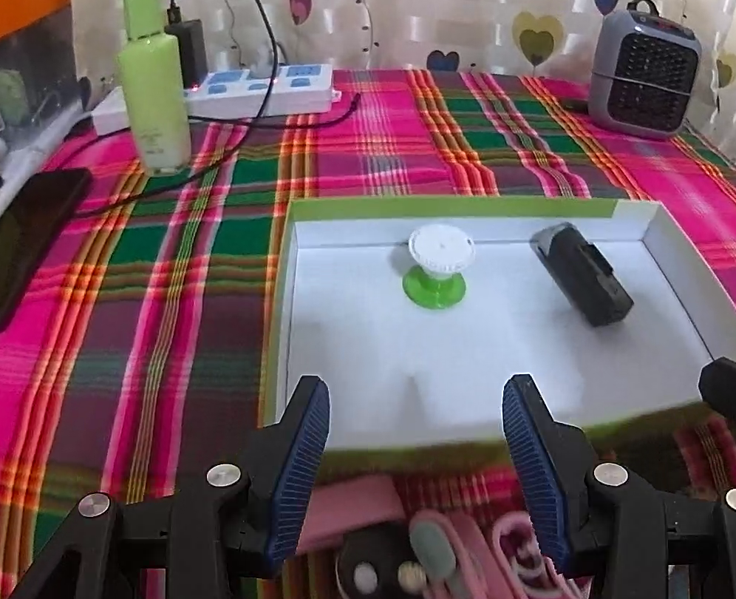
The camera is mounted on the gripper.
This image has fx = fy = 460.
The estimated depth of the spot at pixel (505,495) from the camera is 6.7 inches.
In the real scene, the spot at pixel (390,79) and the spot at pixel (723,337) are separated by 16.5 inches, point to point.
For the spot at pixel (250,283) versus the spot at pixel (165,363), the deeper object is the spot at pixel (250,283).
